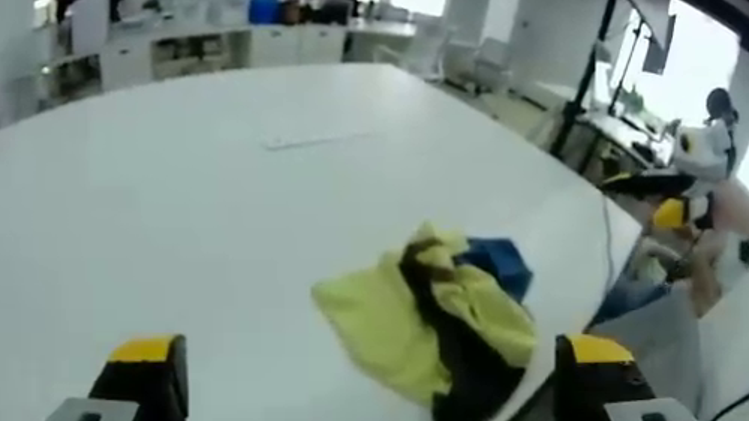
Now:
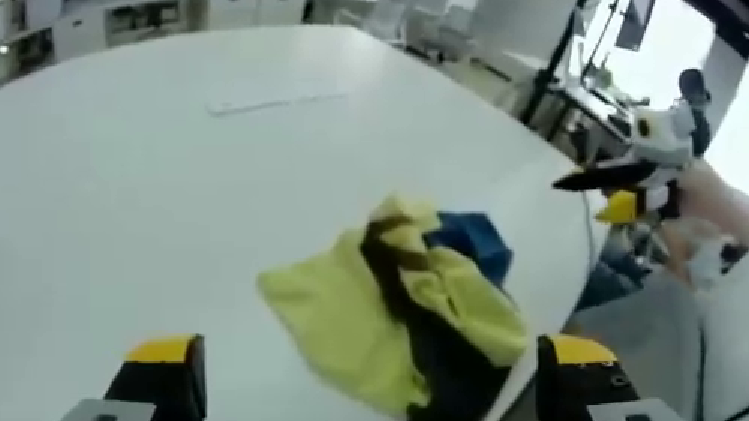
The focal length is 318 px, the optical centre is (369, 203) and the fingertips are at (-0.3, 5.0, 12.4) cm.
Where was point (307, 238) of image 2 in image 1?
[350, 256]
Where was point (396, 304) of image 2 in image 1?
[427, 312]
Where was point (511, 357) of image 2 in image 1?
[523, 358]
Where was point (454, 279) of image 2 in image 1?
[476, 291]
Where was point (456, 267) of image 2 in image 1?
[478, 281]
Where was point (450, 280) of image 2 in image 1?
[472, 292]
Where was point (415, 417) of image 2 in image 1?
[439, 405]
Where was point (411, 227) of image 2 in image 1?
[441, 248]
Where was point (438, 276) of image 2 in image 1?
[462, 288]
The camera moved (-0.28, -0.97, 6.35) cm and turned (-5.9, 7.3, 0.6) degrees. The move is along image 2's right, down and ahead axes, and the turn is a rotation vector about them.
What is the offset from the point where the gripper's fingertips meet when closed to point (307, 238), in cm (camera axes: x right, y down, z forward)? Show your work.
In image 1: (350, 256)
Lens distortion: too large to triangulate
Estimated depth ≈ 33.6 cm
Right of the camera = (x − centre x) × depth / focal length = (307 − 369) × 33.6 / 318 = -6.6 cm
Down from the camera = (y − centre y) × depth / focal length = (238 − 203) × 33.6 / 318 = 3.7 cm
From the fingertips = (right, down, depth) − fingertips = (-6.6, 3.7, 33.6) − (-0.3, 5.0, 12.4) = (-6.3, -1.3, 21.2) cm
Would the fingertips close on that exact spot? no
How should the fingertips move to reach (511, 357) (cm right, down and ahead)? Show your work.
In image 1: (523, 358)
Lens distortion: large, but it has little effect on this depth
Without the rotation = (523, 358) rotated by (5.9, -7.3, -0.6) degrees = (472, 312)
Parallax in y = 312 − 357 = -45 px
Pixels from centre = 312 − 203 = 109 px
Depth = (focal length × move down − pixels from centre × move ahead) / parallax = (318 × (-0.97) − 109 × 6.35) / (-45) = (-308.46 − 692.15) / (-45) = -1000.61 / (-45) = 22.2 cm
Right of the camera ≈ 11.8 cm
Down from the camera ≈ 12.7 cm
From the fingertips = (right, down, depth) − fingertips = (11.8, 12.7, 22.2) − (-0.3, 5.0, 12.4) = (12.1, 7.7, 9.8) cm
Would the fingertips close on that exact spot? no
